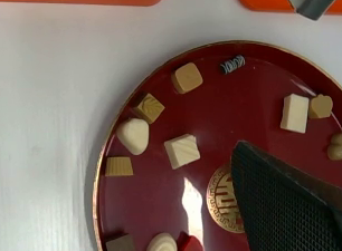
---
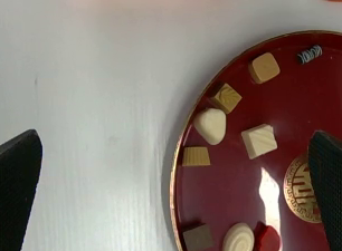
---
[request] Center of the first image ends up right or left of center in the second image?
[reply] right
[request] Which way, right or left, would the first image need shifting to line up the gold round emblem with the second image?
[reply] right
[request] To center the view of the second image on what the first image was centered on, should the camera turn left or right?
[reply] right
